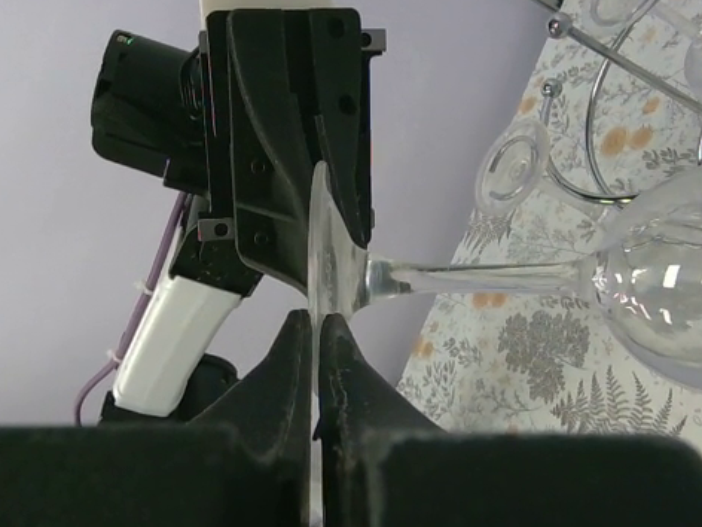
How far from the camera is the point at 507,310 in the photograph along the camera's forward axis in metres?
0.775

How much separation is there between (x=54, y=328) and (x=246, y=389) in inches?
35.14

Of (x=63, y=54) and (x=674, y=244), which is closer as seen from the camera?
(x=674, y=244)

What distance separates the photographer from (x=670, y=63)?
0.658 meters

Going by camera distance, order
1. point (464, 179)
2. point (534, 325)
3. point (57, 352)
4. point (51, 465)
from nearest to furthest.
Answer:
point (51, 465)
point (534, 325)
point (57, 352)
point (464, 179)

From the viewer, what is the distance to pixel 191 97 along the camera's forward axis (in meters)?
0.291

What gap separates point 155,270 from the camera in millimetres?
421

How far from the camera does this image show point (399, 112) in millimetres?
937

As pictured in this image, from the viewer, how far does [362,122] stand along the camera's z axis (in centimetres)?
24.7

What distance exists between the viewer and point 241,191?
0.231 m

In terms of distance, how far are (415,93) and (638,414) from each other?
589 millimetres

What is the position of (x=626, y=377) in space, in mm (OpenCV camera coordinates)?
(266, 110, 576)

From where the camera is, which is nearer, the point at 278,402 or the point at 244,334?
the point at 278,402

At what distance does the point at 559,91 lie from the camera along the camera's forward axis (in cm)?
80.7

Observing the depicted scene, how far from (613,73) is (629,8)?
15.78 inches

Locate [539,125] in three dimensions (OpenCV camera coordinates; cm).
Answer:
(12.1, -8.9, 37.7)

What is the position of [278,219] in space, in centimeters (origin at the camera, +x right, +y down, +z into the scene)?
(-2.8, -1.7, 22.7)

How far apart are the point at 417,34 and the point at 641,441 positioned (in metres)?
0.961

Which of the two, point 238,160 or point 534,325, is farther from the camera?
point 534,325

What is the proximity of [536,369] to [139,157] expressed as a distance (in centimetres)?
53.3

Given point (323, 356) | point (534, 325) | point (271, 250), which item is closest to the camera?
point (323, 356)

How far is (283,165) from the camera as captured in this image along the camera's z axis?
0.668ft

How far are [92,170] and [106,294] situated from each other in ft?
0.620
